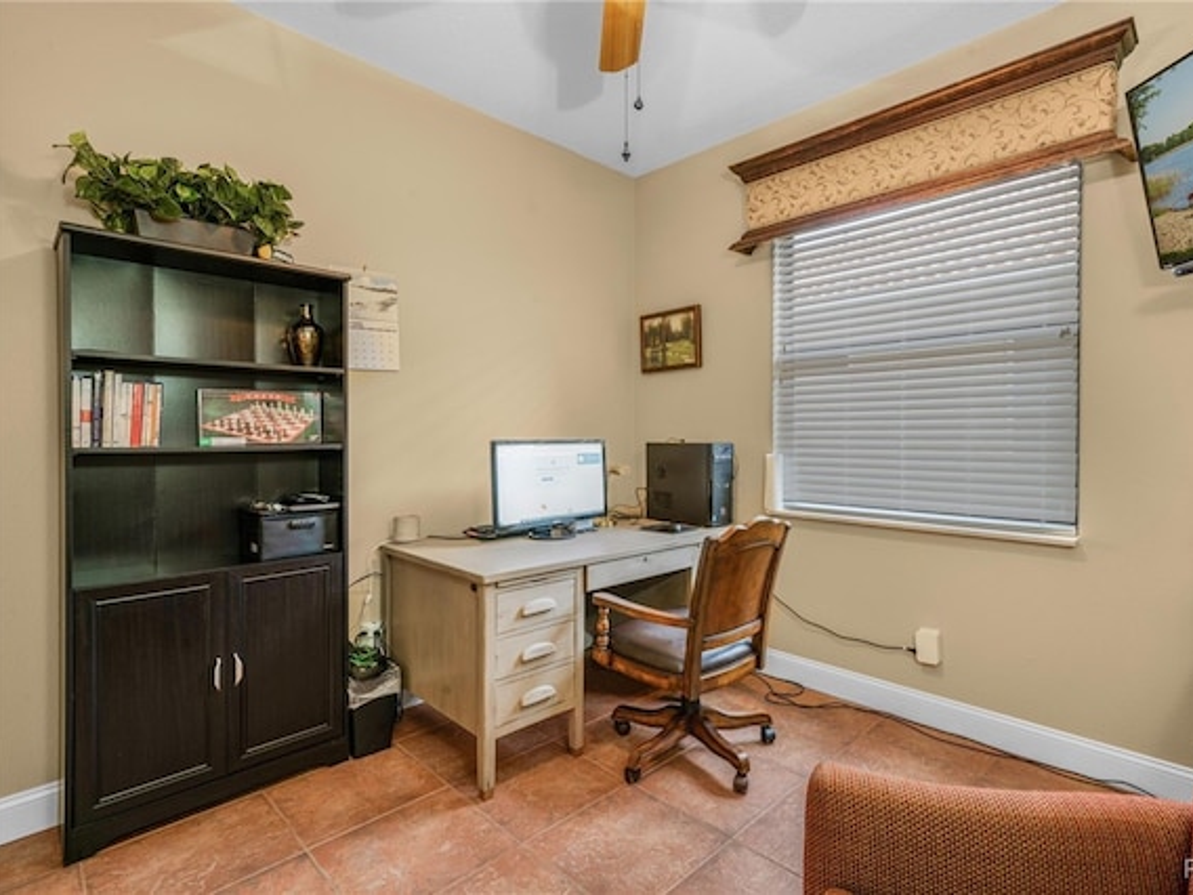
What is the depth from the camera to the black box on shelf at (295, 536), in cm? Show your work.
Edges: (238, 534), (340, 532)
Real size across the view ≈ 35.4 cm
Size in pixels = √((340 − 238)² + (534 − 532)²) = 102 px
Focal length ≈ 600 px
Depth = focal length × real size ÷ size in pixels = 600 × 35.4 ÷ 102 = 208.2 cm
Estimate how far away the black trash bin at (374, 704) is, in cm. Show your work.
Edges: (387, 662), (387, 748)
Real size across the view ≈ 32.3 cm
Size in pixels = 748 − 662 = 86 px
Depth = focal length × real size ÷ size in pixels = 600 × 32.3 ÷ 86 = 225.3 cm
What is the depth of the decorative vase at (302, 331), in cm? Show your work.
Edges: (304, 303), (304, 366)
Real size across the view ≈ 23.0 cm
Size in pixels = 366 − 303 = 63 px
Depth = focal length × real size ÷ size in pixels = 600 × 23.0 ÷ 63 = 219.0 cm
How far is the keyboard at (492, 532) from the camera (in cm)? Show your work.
Edges: (462, 532), (529, 532)
Real size across the view ≈ 29.1 cm
Size in pixels = 529 − 462 = 67 px
Depth = focal length × real size ÷ size in pixels = 600 × 29.1 ÷ 67 = 260.6 cm
